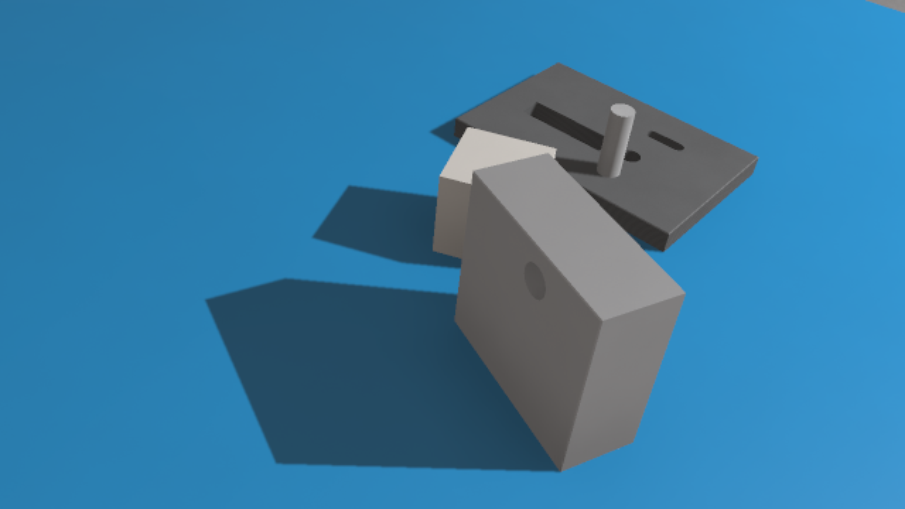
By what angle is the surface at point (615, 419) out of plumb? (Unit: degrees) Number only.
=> 0
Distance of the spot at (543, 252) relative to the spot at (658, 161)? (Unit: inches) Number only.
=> 7.6
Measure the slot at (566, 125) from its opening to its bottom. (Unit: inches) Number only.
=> 0.4
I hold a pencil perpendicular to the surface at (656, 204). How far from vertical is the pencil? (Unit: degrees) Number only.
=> 0
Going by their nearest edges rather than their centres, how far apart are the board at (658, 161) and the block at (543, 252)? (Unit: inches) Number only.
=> 3.0
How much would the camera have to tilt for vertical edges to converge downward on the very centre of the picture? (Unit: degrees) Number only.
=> 49
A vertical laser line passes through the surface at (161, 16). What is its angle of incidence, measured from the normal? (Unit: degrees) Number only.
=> 0
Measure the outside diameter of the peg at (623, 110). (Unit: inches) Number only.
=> 0.5
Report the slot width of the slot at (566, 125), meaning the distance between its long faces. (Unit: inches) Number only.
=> 0.6
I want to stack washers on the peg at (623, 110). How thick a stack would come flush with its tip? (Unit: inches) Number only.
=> 1.4
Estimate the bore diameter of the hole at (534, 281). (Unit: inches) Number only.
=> 0.5
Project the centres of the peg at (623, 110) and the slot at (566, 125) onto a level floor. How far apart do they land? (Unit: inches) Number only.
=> 1.7
